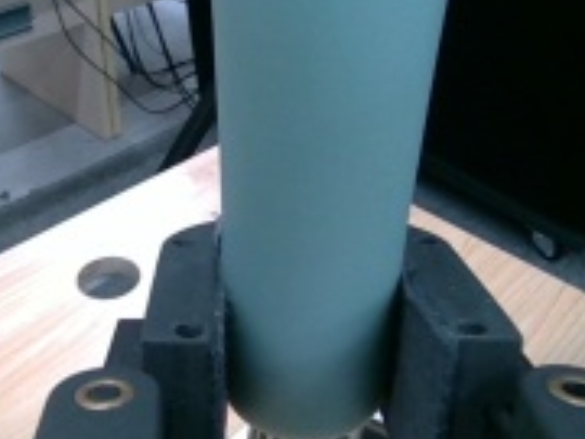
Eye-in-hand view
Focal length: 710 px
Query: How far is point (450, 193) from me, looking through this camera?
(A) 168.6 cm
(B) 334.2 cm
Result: A
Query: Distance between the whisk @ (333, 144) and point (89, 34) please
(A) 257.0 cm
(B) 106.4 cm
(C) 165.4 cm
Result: C
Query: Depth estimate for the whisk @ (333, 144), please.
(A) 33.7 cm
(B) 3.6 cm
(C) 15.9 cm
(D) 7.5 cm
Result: D
